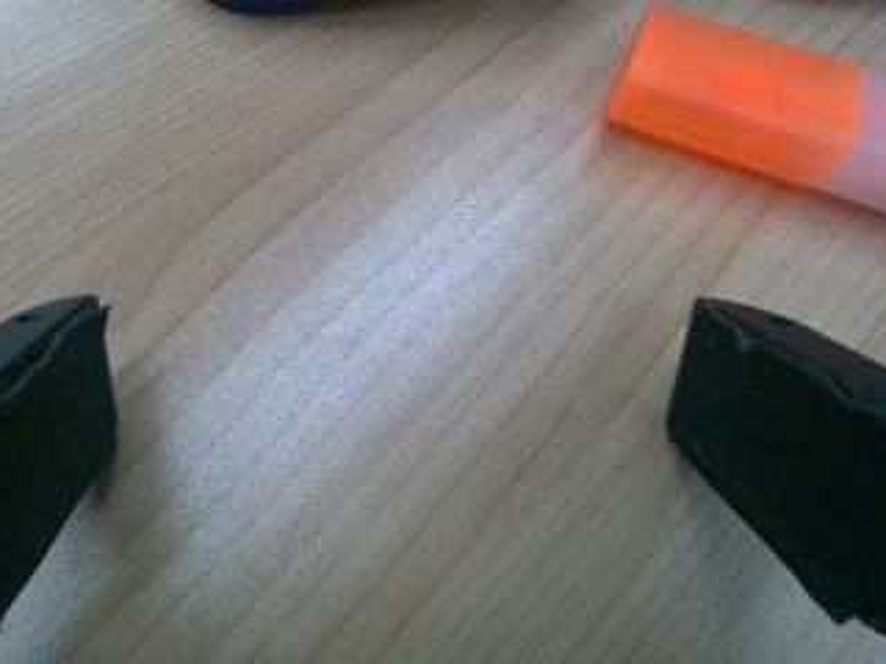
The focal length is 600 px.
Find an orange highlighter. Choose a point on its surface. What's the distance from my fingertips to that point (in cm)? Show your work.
Where the fingertips would meet: pixel (408, 342), depth ≈ 11.2 cm
Orange highlighter: pixel (765, 117), depth ≈ 10.7 cm
Forward = object depth − fingertip depth = 10.7 − 11.2 = -0.5 cm
Right of the fingertips ≈ 6.4 cm
Down from the fingertips ≈ -4.0 cm
Distance = √(forward² + right² + down²) = √((-0.5)² + 6.4² + (-4.0)²) = 7.6 cm
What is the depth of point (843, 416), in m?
0.064
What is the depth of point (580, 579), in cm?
8.9
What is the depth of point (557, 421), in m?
0.099
